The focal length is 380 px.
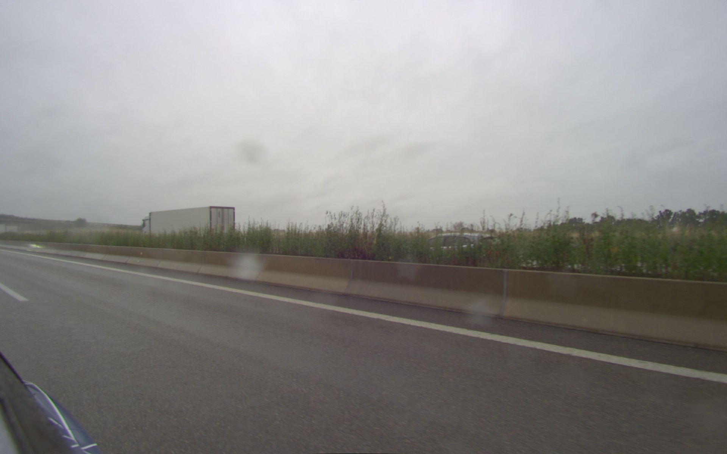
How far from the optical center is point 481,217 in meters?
8.45

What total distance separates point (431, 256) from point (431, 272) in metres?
1.26

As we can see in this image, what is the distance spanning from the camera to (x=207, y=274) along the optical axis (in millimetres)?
12596

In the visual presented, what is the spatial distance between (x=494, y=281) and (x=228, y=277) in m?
8.27

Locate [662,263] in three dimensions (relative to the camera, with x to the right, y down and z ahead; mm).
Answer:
(4587, 549, 5684)

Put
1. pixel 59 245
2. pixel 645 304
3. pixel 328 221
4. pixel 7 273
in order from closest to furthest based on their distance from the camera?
pixel 645 304 → pixel 328 221 → pixel 7 273 → pixel 59 245

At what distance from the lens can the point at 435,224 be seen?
821 centimetres

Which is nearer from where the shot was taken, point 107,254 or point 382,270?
point 382,270

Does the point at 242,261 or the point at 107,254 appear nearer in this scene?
the point at 242,261

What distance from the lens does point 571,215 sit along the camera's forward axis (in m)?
6.56

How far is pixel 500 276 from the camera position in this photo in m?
6.49

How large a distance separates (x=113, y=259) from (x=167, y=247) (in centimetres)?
502

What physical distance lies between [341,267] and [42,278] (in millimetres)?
11083

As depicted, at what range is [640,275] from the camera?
576cm

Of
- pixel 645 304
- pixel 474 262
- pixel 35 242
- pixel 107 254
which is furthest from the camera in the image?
pixel 35 242

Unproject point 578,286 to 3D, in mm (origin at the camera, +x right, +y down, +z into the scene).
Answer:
(3328, 889, 5692)

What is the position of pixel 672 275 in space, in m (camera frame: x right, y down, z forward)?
(4.49, 0.69, 5.39)

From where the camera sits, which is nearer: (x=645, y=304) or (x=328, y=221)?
(x=645, y=304)

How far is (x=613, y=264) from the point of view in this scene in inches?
237

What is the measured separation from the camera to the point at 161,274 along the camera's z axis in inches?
544

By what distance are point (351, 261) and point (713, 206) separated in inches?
244

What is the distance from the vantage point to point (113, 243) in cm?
2029

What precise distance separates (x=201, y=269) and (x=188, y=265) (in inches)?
44.6
